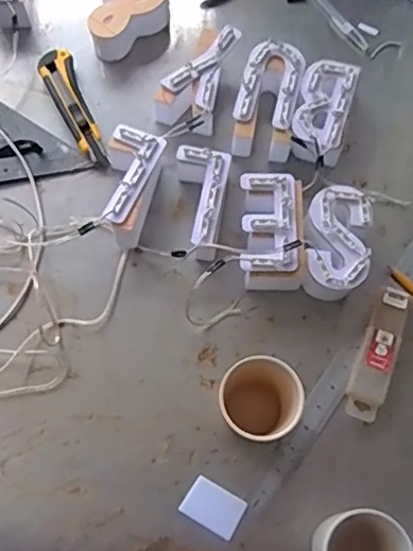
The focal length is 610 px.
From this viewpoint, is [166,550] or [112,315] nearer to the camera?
[166,550]

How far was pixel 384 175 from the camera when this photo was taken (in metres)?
0.72

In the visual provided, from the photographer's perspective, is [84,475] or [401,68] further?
[401,68]

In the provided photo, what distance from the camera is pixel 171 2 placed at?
789 millimetres

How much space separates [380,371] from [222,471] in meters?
0.19

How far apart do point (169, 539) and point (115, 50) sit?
56.6 centimetres

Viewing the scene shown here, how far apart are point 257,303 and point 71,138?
306 mm

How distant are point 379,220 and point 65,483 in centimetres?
43.1

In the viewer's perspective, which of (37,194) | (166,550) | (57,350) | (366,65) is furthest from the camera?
(366,65)

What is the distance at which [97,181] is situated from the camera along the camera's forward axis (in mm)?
701

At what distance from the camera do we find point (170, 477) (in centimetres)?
59.2

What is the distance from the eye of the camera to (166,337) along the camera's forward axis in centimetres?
63.8

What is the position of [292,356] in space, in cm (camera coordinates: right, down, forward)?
(9.0, 8.5, 64.1)

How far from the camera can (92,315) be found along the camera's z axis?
0.65 metres

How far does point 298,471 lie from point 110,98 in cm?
47.8

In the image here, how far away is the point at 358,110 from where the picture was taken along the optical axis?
0.75 meters

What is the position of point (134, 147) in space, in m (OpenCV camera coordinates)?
(-0.078, -0.139, 0.666)

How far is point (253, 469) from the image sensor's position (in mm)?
602

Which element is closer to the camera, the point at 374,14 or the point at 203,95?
the point at 203,95

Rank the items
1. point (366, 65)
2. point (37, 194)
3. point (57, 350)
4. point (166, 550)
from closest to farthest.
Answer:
point (166, 550), point (57, 350), point (37, 194), point (366, 65)

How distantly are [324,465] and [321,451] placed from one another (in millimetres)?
14

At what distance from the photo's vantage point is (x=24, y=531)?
57.2 cm

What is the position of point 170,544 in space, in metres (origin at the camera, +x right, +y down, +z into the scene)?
(-0.034, 0.255, 0.568)
